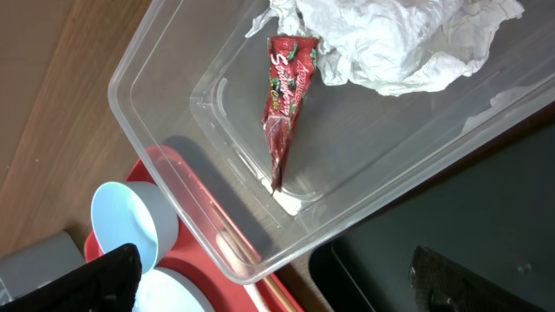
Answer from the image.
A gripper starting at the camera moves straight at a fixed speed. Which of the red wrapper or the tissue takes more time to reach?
the red wrapper
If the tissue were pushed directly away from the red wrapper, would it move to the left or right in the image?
right
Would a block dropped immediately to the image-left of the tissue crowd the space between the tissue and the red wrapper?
yes
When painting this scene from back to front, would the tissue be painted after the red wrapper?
yes
